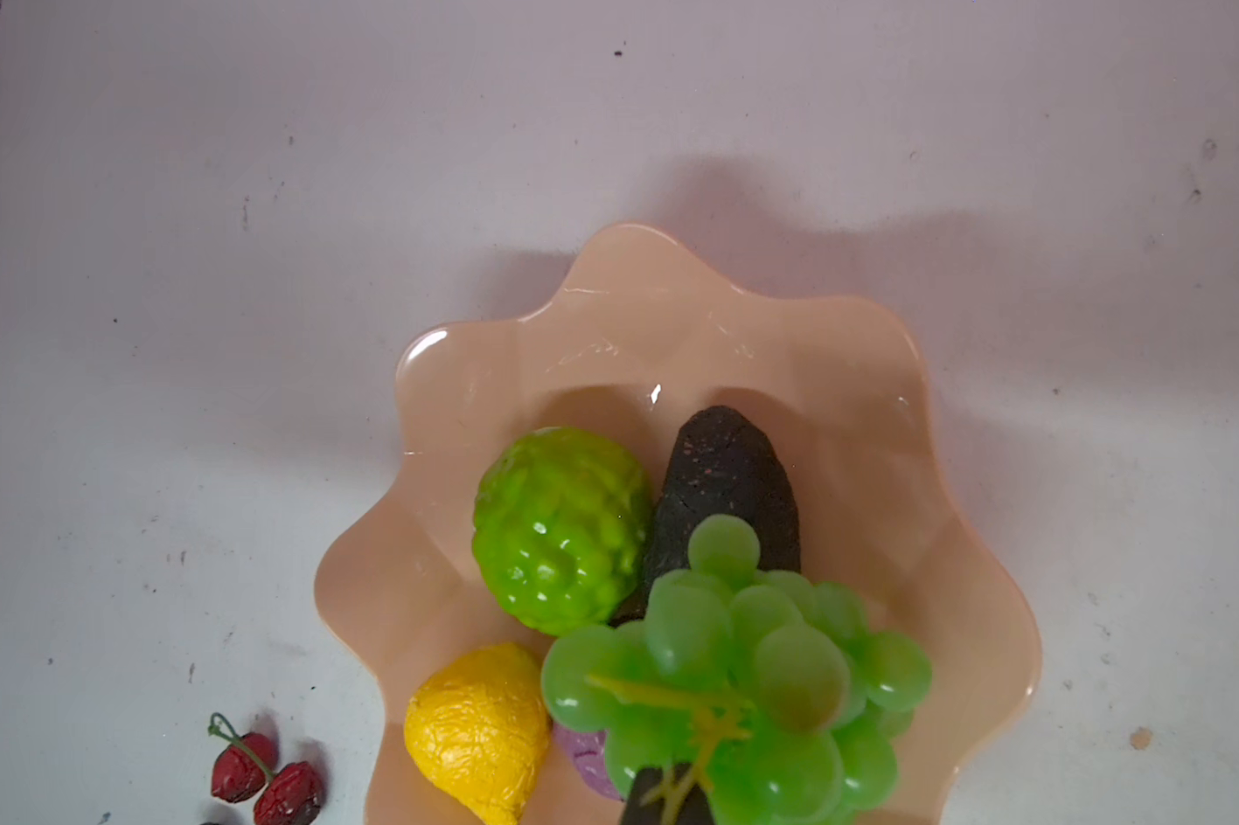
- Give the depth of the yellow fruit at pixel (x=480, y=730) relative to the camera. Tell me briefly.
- 207 millimetres or so.
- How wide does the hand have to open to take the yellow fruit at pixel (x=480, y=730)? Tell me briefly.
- I'd put it at 52 millimetres.
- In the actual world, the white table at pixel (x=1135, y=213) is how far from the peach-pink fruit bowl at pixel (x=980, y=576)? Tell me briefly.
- It's about 154 millimetres.
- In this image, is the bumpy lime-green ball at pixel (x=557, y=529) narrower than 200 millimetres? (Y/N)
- Y
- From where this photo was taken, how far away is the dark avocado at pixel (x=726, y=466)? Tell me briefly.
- It's about 204 millimetres away.
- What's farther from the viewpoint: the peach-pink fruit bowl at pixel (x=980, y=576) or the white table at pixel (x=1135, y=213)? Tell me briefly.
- The white table lies farther out.
